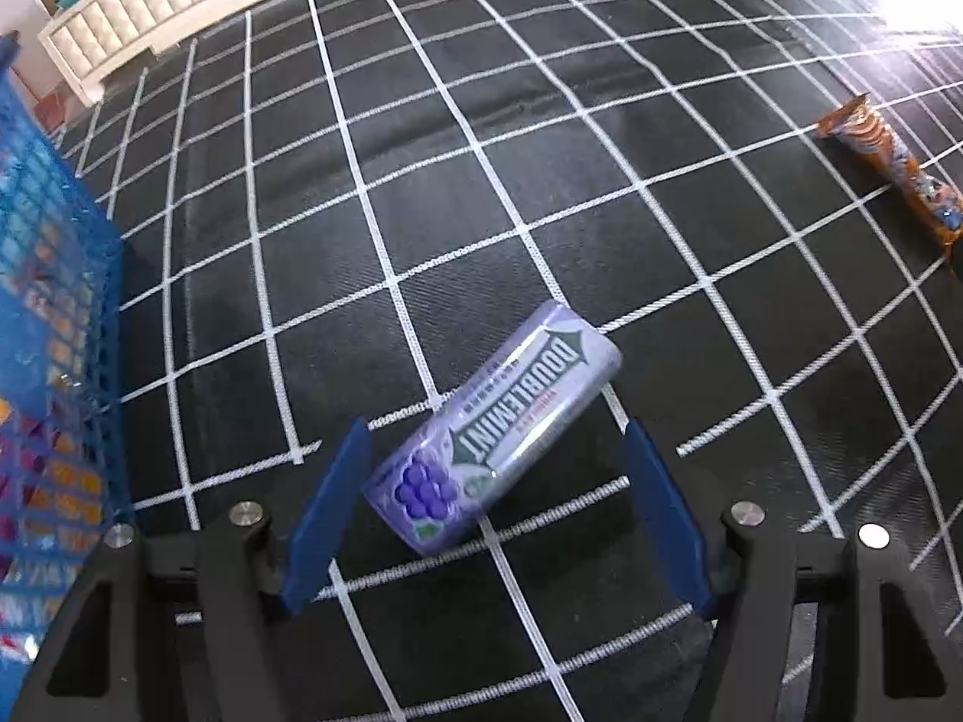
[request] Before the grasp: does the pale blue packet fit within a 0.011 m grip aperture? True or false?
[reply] False.
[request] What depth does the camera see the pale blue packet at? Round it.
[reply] 0.12 m.
